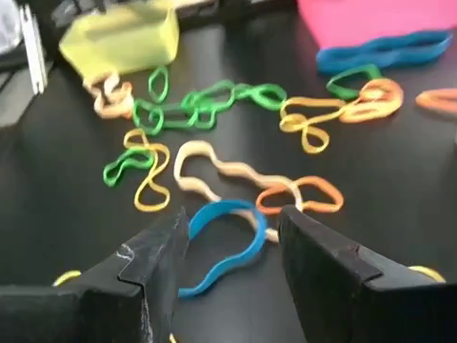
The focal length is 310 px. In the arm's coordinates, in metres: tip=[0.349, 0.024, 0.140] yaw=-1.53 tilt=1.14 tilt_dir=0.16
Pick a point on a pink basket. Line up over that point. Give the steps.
Pink basket: pixel (346, 22)
Spot straight below the gripper: (275, 341)
Offset right in the picture ≈ 0.143 m
Offset up in the picture ≈ 0.341 m
Picture right, in the arm's axes = (cos(yaw), sin(yaw)) = (cos(-1.53), sin(-1.53)) = (0.041, -0.999)
Picture up, in the arm's axes = (-sin(yaw), cos(yaw)) = (0.999, 0.041)
Move = offset right × picture right + offset up × picture up = 0.143 × (0.041, -0.999) + 0.341 × (0.999, 0.041) = (0.347, -0.129) m
Target = tip + move = (0.349, 0.024) + (0.347, -0.129) = (0.696, -0.105) m
Distance to move = √(0.347² + (-0.129)²) = 0.370 m
Lined up before the move (within 0.02 m)? 0.370 ≥ 0.02, so no
